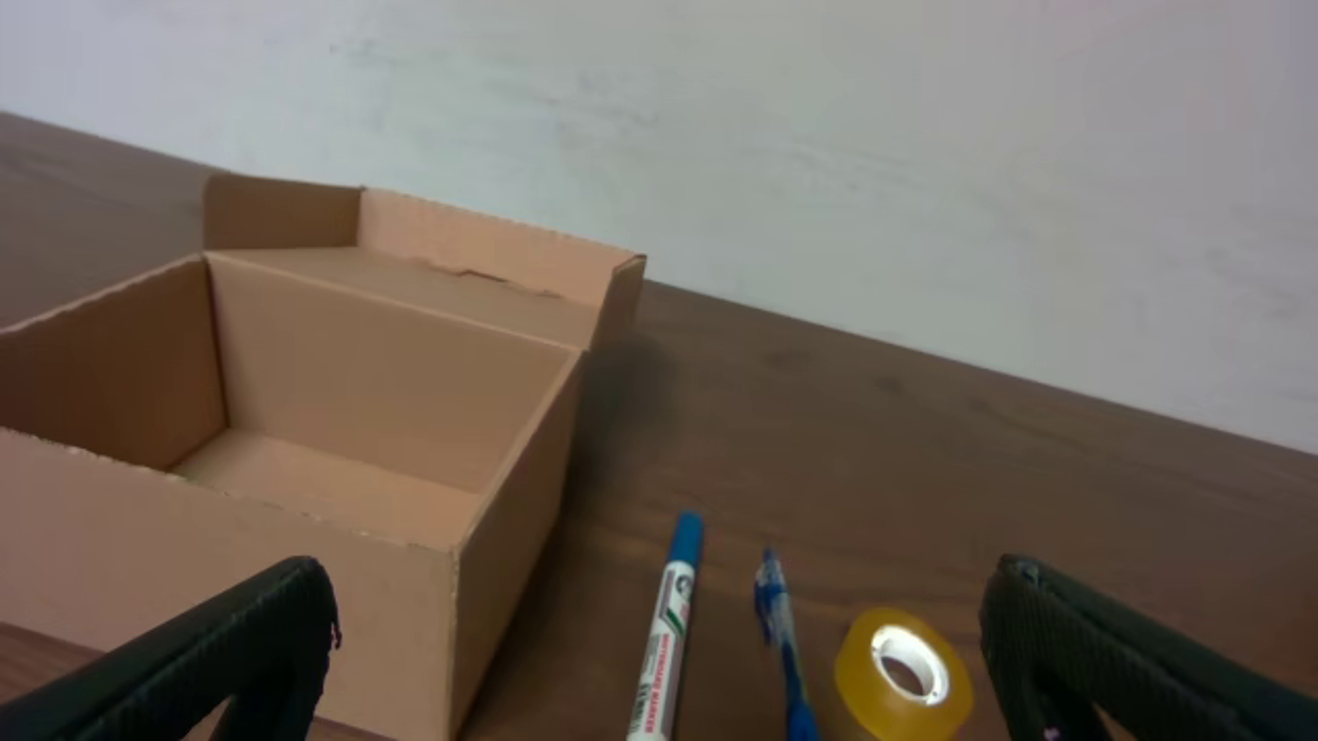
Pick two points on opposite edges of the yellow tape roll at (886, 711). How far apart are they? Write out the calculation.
Physical span ≈ 5.6 cm
Opposite edges: (835, 674), (966, 674)
Span in pixels = 966 - 835 = 131 px
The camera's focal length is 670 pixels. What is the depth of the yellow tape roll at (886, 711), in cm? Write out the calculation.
Distance from the camera = focal length × physical span / span in pixels = 670 × 5.6 / 131 = 28.6 cm
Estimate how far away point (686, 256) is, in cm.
62.1
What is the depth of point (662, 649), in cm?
27.4
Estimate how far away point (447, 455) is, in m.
0.34
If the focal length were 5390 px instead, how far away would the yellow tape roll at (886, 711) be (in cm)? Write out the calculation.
Distance from the camera = focal length × physical span / span in pixels = 5390 × 5.6 / 131 = 230.4 cm
